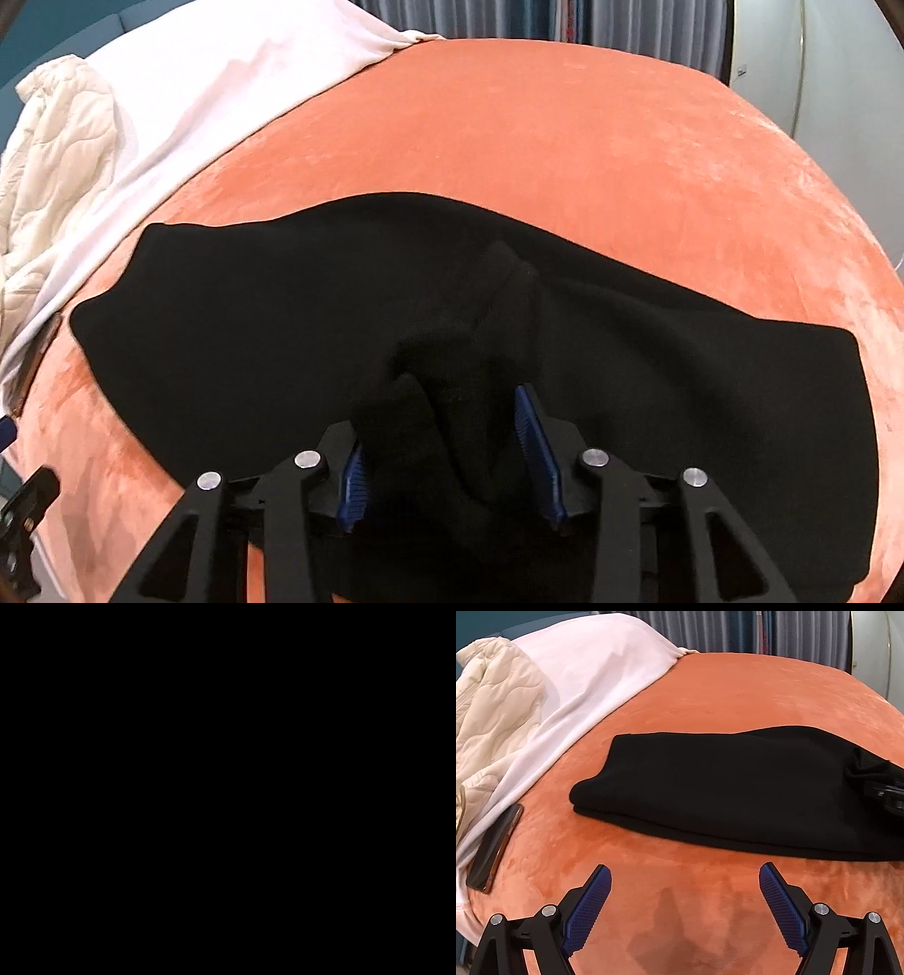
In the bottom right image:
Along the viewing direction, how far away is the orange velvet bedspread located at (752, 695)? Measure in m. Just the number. 0.442
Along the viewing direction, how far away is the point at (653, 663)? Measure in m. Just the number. 0.668
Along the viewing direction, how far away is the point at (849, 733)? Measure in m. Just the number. 0.298
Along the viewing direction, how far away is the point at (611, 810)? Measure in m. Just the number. 0.194
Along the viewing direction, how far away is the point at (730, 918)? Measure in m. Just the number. 0.124
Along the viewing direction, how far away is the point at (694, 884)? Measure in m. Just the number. 0.148
